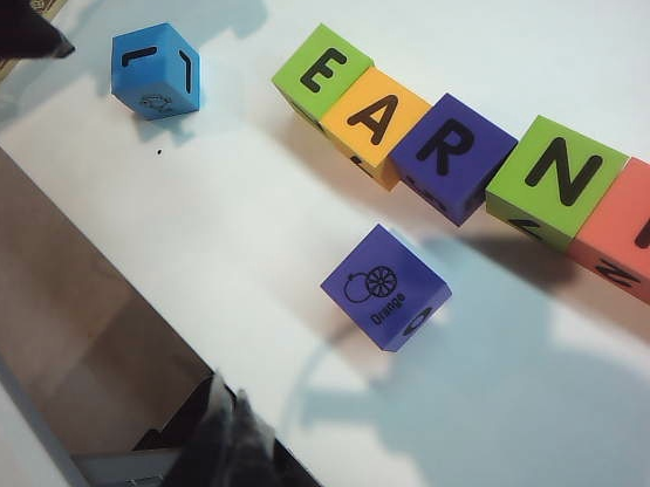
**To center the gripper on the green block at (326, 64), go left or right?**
right

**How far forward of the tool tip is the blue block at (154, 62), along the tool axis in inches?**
approximately 14 inches

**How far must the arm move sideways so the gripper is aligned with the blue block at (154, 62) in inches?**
4 inches to the left

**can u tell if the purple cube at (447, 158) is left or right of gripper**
right

